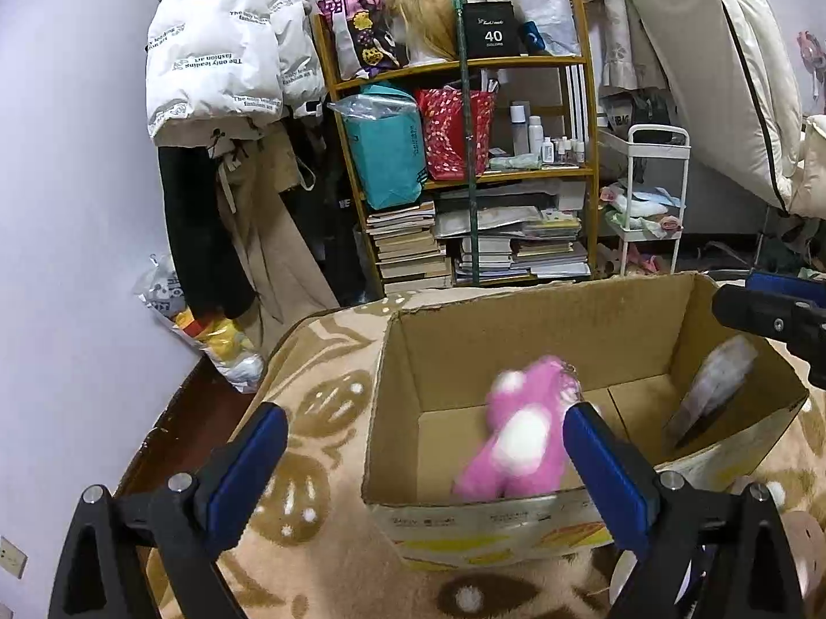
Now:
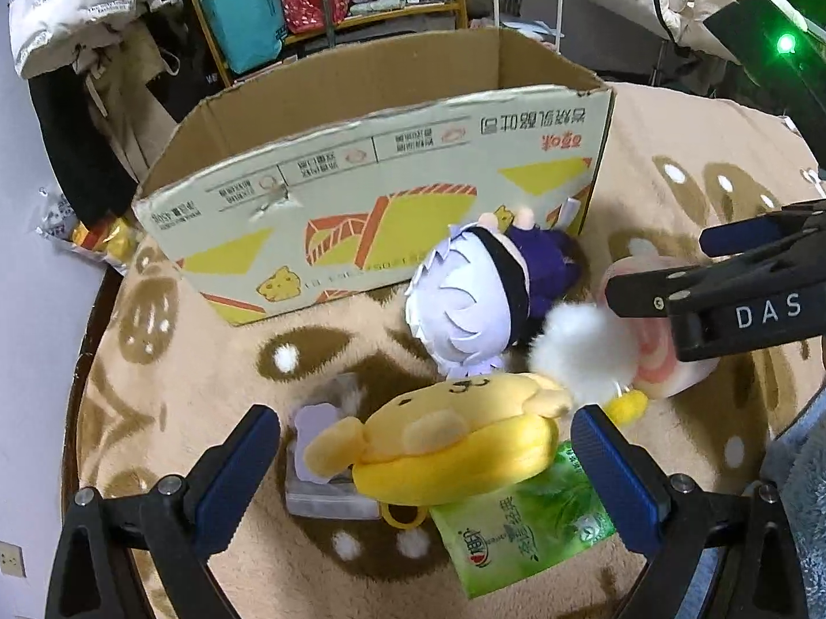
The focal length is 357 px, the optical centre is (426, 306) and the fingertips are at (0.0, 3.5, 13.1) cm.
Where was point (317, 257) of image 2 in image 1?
[540, 544]
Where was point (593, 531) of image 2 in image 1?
out of view
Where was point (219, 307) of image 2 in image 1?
[415, 563]
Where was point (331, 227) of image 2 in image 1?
[569, 530]
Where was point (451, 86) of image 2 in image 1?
[643, 337]
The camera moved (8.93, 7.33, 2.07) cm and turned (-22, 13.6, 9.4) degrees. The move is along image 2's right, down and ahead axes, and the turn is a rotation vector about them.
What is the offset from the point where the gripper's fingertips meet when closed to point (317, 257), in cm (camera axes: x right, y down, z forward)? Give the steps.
Same point in image 1: (540, 544)
Lens distortion: too large to triangulate
Estimated depth ≈ 18.1 cm
Right of the camera ≈ -5.7 cm
Down from the camera ≈ -2.6 cm
Offset = (right, down, depth) - fingertips = (-5.7, -2.6, 18.1) - (0.0, 3.5, 13.1) = (-5.7, -6.1, 5.0) cm
Between the fingers? no
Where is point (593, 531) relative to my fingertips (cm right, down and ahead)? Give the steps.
Same point in image 1: out of view, so can't triangulate
Estimated depth ≈ 12.0 cm
Right of the camera ≈ 7.3 cm
Down from the camera ≈ 9.8 cm
Offset = (right, down, depth) - fingertips = (7.3, 9.8, 12.0) - (0.0, 3.5, 13.1) = (7.3, 6.3, -1.1) cm
Between the fingers? no
